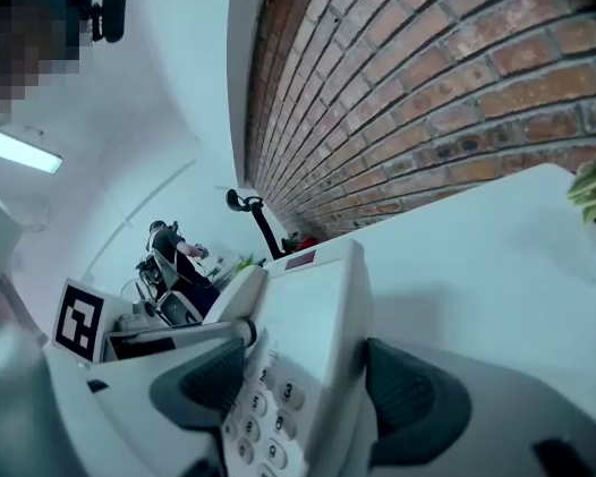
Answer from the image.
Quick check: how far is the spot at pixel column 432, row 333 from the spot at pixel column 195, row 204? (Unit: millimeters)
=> 2464 mm
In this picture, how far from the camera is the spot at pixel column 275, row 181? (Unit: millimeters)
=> 1305 mm
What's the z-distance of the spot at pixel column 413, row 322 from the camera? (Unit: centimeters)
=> 14 cm
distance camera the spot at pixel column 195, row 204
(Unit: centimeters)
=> 204 cm
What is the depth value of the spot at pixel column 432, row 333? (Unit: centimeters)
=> 12 cm
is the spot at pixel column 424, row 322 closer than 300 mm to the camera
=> yes
